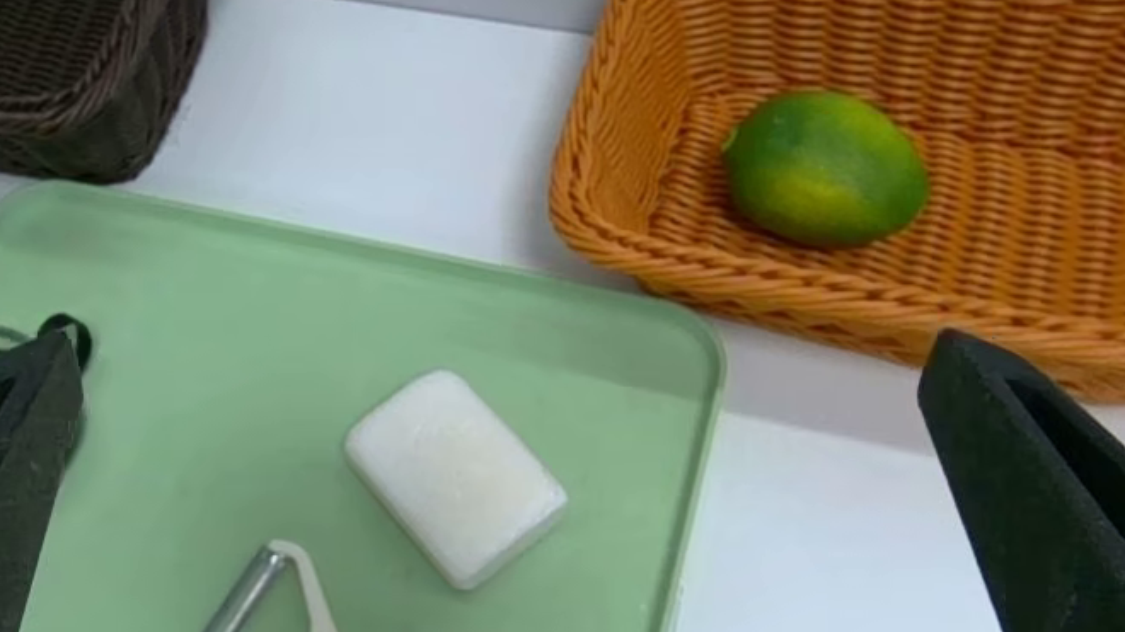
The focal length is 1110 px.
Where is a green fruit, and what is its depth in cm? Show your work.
Pixel: (824, 166)
Endpoints: (725, 169), (926, 169)
Span in pixels = 926 - 725 = 201 px
Actual span ~ 8.1 cm
Distance = focal length * actual span / span in pixels = 1110 * 8.1 / 201 = 44.7 cm
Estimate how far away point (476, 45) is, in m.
0.608
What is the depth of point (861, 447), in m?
0.477
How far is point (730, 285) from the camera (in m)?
0.422
